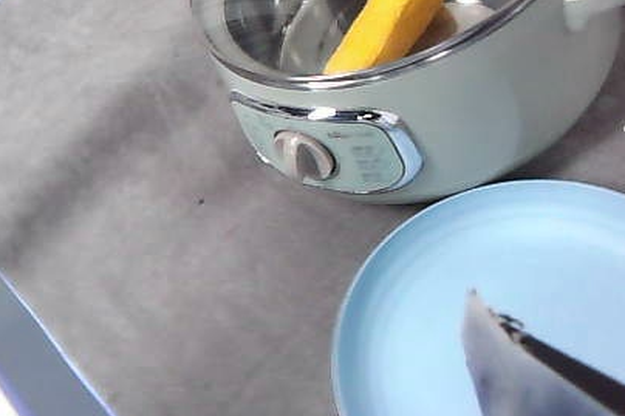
Left of the end effector or right of it, where's the steamer? Answer: Right.
Project the fingertip-to-steamer vector onto the approach axis: how long is it? Answer: 25.2cm.
In the approach direction, what's the distance between the fingertips and the yellow corn? Answer: 33.9cm.
how much do we translate the arm in the plane perpendicular to the gripper's axis to target the yellow corn Answer: Right by 10.2cm, up by 1.5cm.
